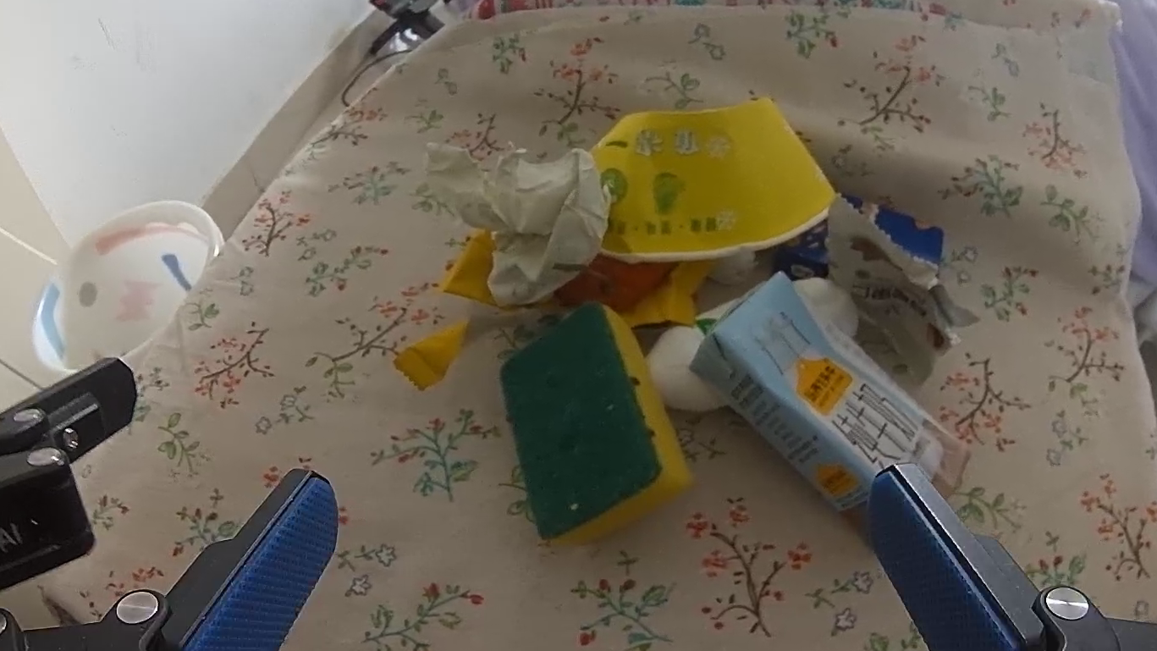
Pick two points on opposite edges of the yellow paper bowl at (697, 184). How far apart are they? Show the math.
Real span: about 7.1 cm
Opposite edges: (706, 110), (722, 256)
Apparent span = sqrt((722 - 706)^2 + (256 - 110)^2) = 147 px
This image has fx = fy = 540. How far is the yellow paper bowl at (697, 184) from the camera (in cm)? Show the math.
Depth = focal length * real span / apparent span = 540 * 7.1 / 147 = 26.1 cm
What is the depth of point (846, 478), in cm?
19.0
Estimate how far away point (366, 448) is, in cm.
24.1
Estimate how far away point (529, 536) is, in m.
0.215
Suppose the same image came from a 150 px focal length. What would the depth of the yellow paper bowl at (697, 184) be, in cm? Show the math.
Depth = focal length * real span / apparent span = 150 * 7.1 / 147 = 7.2 cm
